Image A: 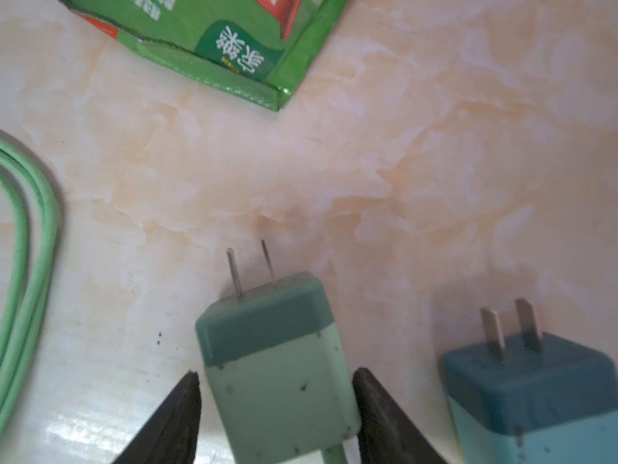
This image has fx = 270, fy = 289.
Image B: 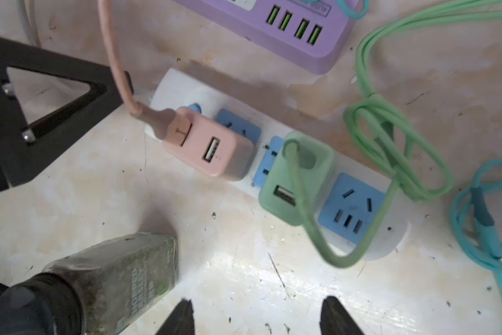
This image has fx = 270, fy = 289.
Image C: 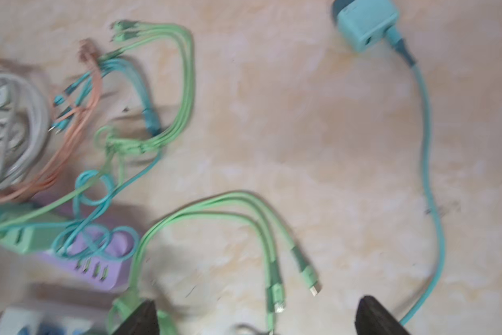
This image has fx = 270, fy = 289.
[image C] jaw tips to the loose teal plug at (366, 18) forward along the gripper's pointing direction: 19.4 centimeters
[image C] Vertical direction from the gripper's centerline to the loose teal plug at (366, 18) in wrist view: up
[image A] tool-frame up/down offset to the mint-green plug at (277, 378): 1.6 centimeters up
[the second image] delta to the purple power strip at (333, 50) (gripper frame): 5.1 centimeters right, 6.8 centimeters up, 12.0 centimeters forward
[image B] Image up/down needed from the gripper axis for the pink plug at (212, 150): up
